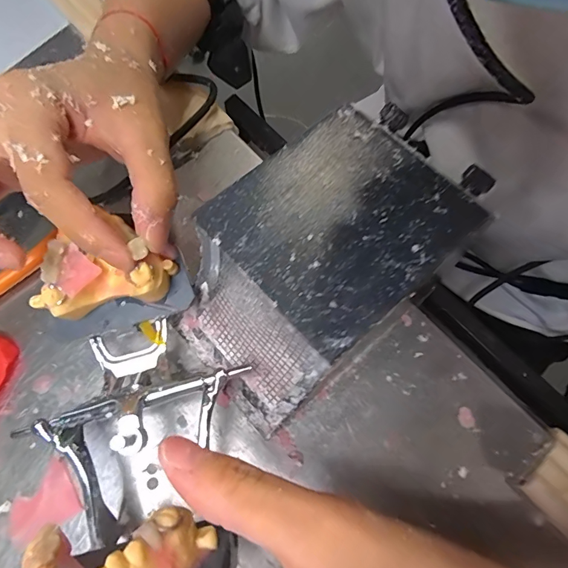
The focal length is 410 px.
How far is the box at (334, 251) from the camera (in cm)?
20.1
